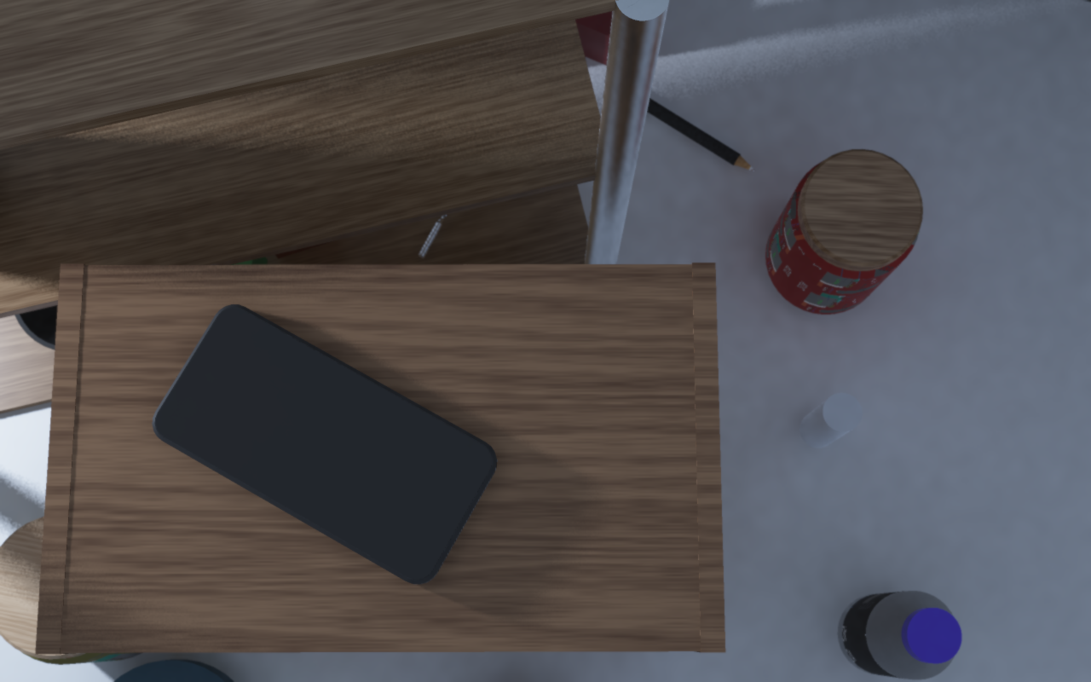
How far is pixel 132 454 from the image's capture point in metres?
0.631

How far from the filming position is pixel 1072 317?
96.3 centimetres

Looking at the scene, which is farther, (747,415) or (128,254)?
(747,415)

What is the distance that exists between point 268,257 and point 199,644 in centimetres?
39.4

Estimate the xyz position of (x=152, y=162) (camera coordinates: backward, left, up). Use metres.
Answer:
(-0.752, 0.205, 0.093)

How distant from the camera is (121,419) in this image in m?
0.634

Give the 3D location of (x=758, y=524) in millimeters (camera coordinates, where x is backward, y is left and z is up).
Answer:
(-936, -138, -119)

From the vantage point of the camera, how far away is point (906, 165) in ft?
3.227

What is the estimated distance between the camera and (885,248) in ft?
2.764

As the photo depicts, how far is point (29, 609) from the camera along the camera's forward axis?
2.650 feet

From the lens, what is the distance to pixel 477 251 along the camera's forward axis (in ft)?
3.159

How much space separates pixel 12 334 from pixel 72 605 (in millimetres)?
383

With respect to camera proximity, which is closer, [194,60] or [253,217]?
[194,60]

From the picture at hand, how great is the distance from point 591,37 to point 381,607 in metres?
0.479

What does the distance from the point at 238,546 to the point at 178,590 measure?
0.031m

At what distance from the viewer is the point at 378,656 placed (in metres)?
0.920

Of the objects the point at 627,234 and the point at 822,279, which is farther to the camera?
the point at 627,234
